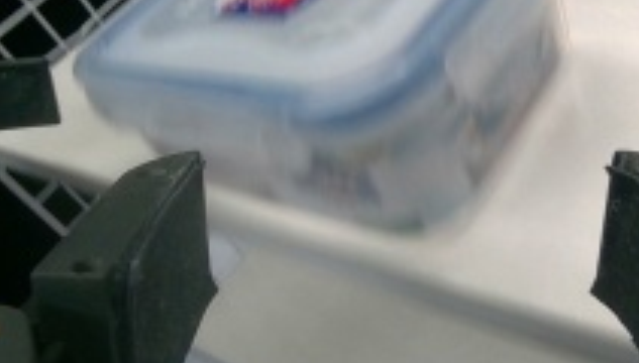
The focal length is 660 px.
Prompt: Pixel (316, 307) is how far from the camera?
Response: 416mm

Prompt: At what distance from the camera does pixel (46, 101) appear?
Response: 233mm

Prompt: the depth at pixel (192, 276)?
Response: 94mm

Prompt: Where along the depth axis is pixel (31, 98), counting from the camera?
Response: 231mm

